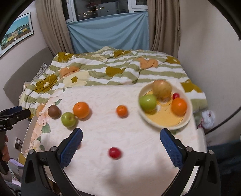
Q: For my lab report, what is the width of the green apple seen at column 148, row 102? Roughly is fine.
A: about 5 centimetres
